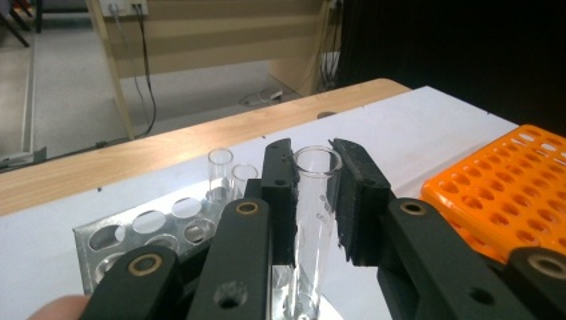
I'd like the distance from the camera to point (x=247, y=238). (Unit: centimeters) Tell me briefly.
Seen from the camera, point (x=247, y=238) lies at a depth of 6.4 centimeters.
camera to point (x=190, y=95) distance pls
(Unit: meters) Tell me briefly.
In this image, the depth of point (x=190, y=95) is roughly 1.940 meters.
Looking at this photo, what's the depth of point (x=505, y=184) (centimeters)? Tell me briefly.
Point (x=505, y=184) has a depth from the camera of 27.4 centimeters.
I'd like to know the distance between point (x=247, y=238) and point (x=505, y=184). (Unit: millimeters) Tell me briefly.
The vector from point (x=247, y=238) to point (x=505, y=184) has a length of 304 millimeters.
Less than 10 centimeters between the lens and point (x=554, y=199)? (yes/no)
no
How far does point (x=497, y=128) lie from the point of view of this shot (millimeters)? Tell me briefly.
Looking through the camera, point (x=497, y=128) is about 468 millimeters away.
